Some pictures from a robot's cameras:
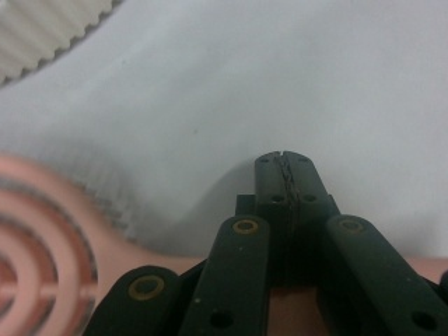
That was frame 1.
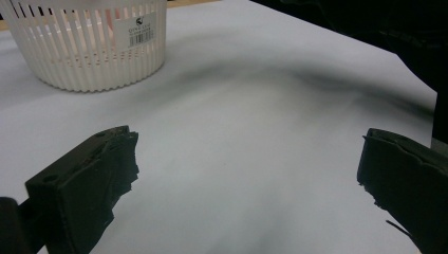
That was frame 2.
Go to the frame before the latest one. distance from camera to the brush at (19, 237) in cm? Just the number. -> 9.9
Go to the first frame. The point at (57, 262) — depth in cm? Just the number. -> 9.5
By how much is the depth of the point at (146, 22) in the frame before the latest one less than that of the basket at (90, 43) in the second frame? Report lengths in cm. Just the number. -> 7.1
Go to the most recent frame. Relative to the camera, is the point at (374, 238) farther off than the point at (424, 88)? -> nope
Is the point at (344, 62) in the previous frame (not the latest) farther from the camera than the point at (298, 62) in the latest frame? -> nope
